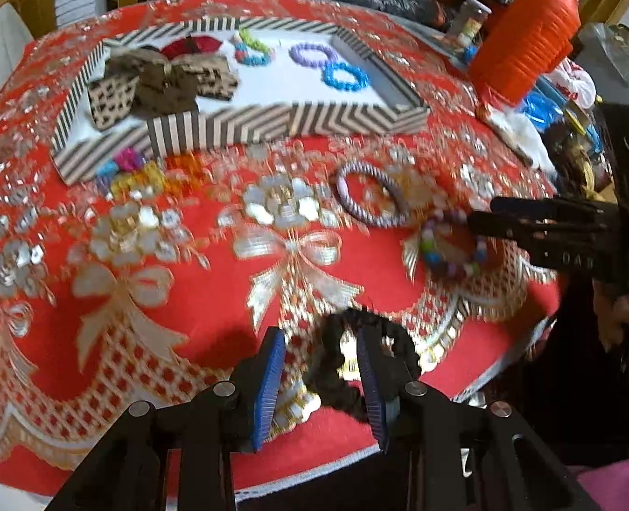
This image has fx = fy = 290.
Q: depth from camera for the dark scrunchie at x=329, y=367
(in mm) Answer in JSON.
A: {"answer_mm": 145}
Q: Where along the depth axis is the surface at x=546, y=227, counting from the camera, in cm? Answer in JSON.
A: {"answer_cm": 12.9}
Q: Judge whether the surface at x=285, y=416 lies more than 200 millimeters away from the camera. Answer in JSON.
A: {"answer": false}
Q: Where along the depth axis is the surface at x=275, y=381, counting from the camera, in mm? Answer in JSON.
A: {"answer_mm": 95}
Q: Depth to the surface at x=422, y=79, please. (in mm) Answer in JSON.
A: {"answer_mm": 366}
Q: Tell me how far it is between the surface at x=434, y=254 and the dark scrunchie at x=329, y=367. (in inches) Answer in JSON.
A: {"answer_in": 4.7}
